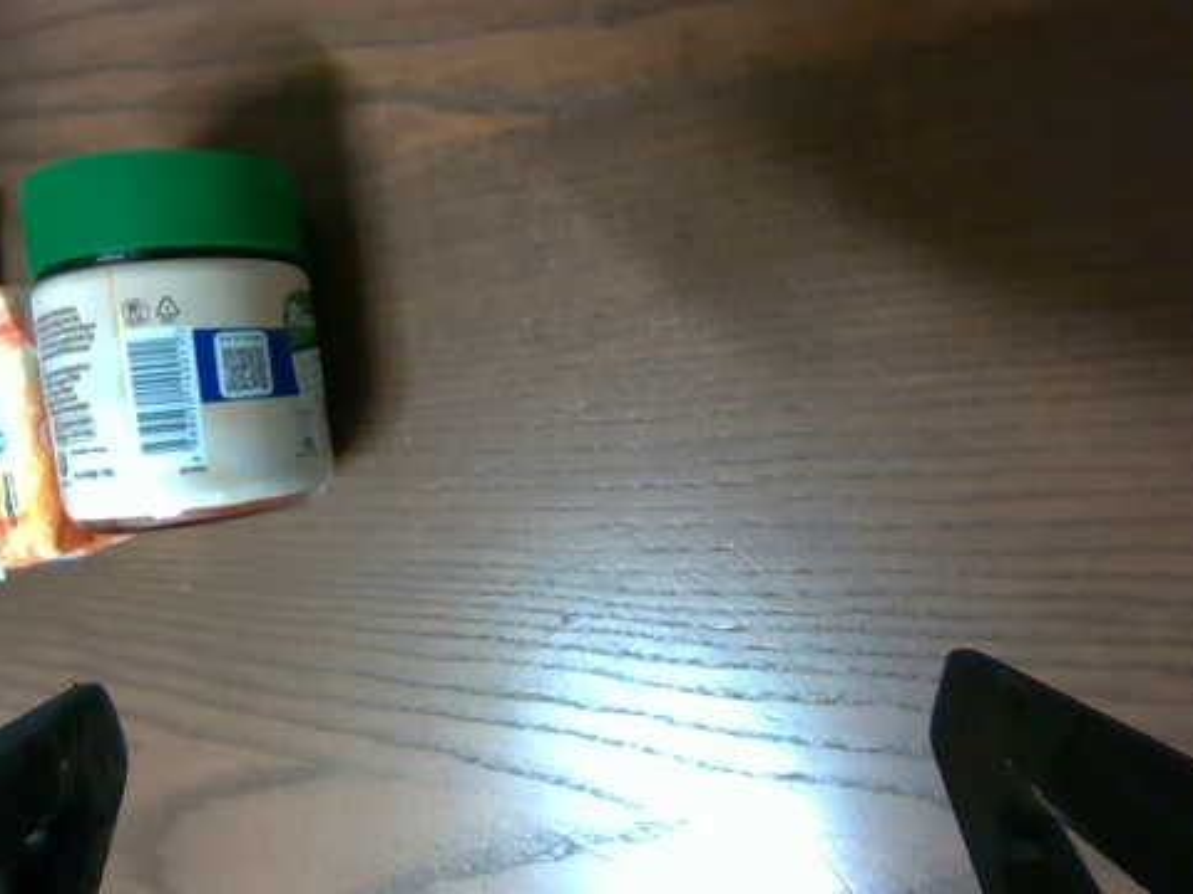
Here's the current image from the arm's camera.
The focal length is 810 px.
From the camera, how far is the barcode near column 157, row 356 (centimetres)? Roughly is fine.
18
